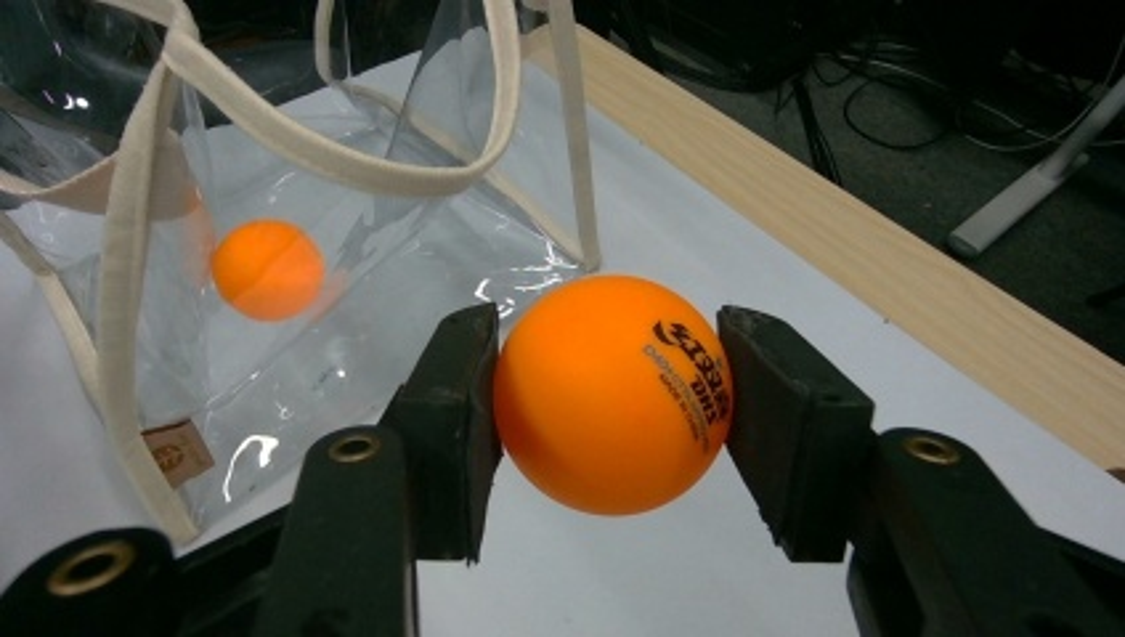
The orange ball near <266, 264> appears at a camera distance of 0.213 meters.
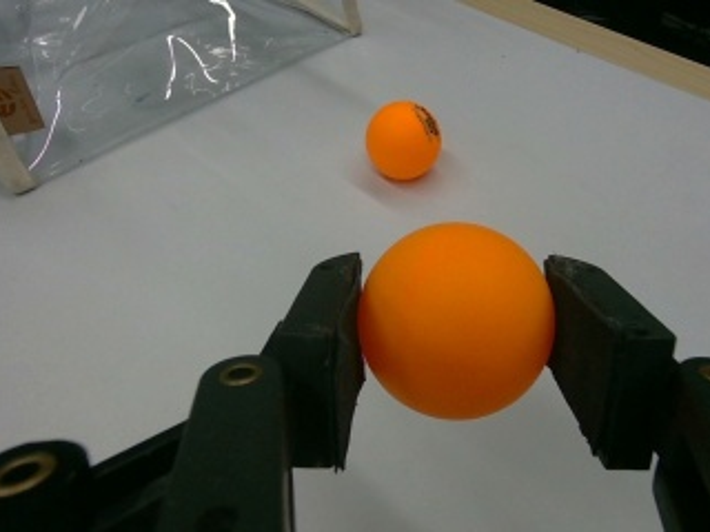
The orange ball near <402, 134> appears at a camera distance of 0.236 meters.
